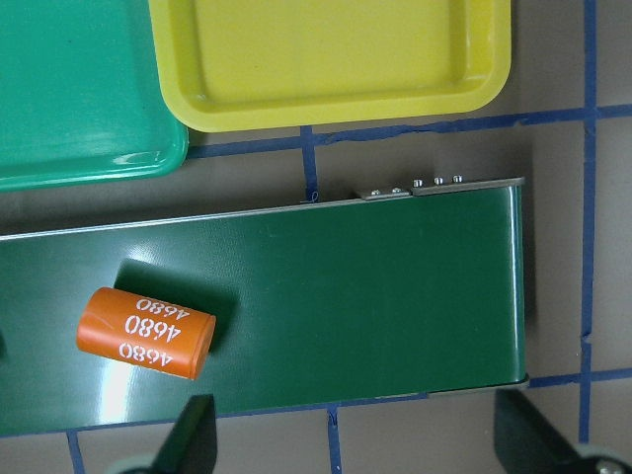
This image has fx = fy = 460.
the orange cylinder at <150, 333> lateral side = left
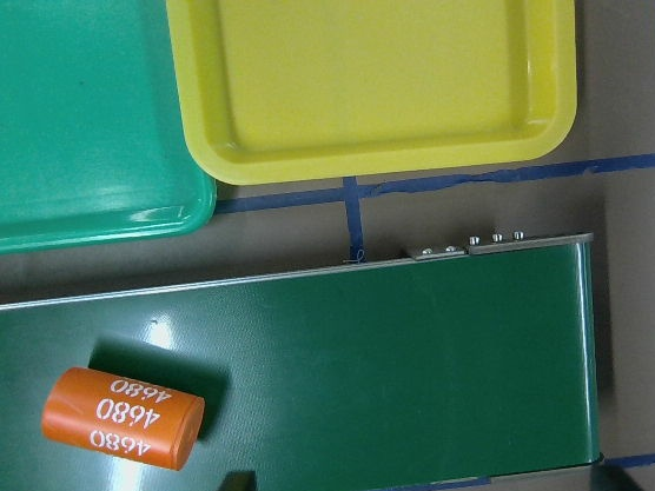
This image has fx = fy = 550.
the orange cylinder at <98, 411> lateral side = left
